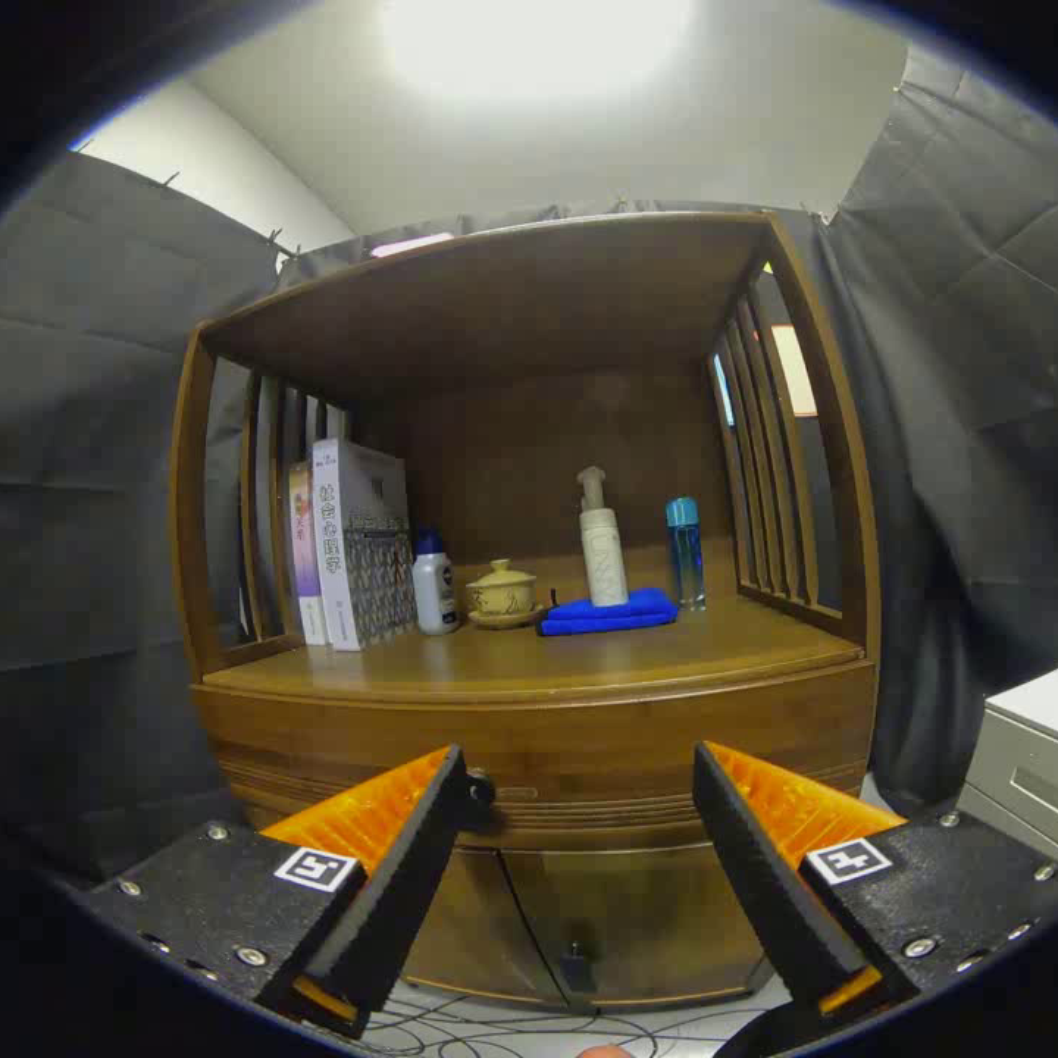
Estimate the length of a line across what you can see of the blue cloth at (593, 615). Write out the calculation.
True size ≈ 13.0 cm
Edge pixels: (540, 625), (673, 602)
Size in the image = √((673 - 540)² + (625 - 602)²) = 135 px
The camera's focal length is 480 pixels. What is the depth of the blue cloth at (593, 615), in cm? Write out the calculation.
Depth = focal length × true size / size in the image = 480 × 13.0 / 135 = 46.2 cm
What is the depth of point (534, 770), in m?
0.27
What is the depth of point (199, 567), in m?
0.32
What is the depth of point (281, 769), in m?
0.29
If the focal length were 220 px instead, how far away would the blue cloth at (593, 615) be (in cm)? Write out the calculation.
Depth = focal length × true size / size in the image = 220 × 13.0 / 135 = 21.2 cm
